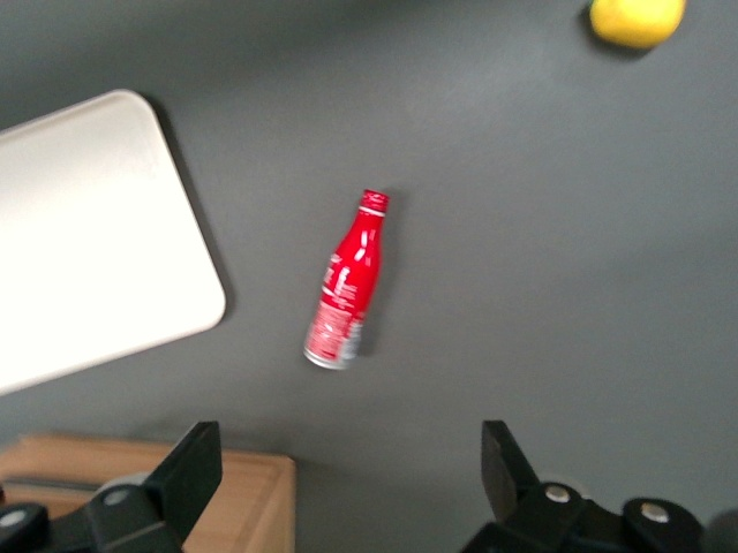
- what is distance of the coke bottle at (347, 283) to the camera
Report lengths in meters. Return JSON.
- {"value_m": 0.430}
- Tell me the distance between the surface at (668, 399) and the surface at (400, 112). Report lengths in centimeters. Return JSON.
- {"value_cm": 42.5}
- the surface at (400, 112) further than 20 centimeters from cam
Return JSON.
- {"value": true}
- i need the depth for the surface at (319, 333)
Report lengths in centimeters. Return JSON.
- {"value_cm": 44.8}
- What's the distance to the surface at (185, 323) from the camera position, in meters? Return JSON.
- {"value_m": 0.491}
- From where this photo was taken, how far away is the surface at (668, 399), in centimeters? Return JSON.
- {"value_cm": 48.5}
